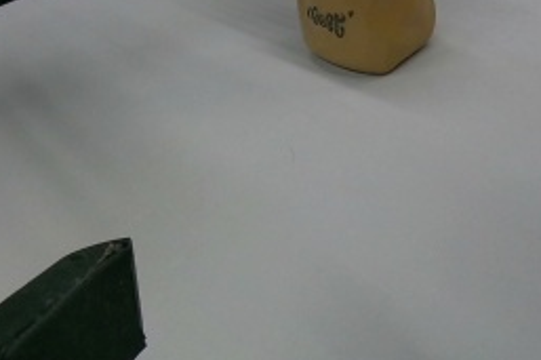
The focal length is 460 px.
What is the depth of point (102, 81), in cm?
33.4
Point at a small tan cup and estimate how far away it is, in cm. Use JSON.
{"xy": [365, 7], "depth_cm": 24.6}
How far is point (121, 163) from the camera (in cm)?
26.2
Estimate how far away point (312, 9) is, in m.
0.268
